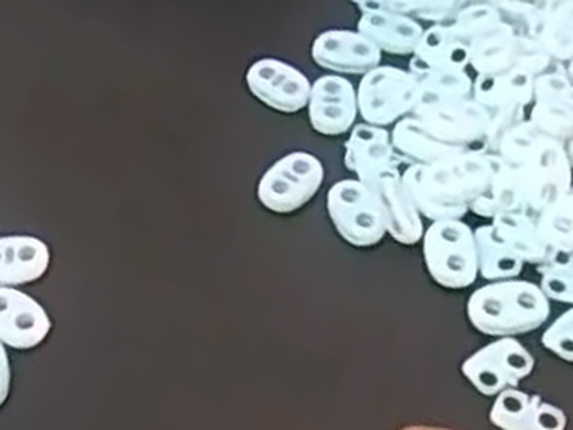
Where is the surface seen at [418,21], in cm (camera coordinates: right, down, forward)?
(4.5, -6.6, 41.6)

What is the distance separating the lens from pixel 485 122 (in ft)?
1.263

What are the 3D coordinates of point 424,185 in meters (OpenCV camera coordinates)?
(0.042, -0.009, 0.374)

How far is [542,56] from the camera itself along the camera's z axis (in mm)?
399

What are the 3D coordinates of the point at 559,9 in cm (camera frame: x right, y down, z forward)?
(9.1, -6.9, 41.3)

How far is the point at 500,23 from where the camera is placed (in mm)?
410

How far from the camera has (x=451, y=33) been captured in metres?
0.411

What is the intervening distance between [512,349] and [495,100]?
3.36 inches

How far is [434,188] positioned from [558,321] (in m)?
0.053

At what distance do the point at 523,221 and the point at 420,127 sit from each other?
0.145 feet

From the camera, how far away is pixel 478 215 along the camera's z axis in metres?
0.370

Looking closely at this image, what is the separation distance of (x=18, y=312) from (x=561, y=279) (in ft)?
0.522

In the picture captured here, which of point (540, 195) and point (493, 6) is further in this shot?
point (493, 6)

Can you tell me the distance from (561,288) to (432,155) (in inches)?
2.18

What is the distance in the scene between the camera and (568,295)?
0.360 m

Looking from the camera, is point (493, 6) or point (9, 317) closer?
point (9, 317)

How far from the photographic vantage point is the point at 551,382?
345 millimetres

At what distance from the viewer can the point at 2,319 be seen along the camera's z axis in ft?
1.125

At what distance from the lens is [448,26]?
1.352 feet
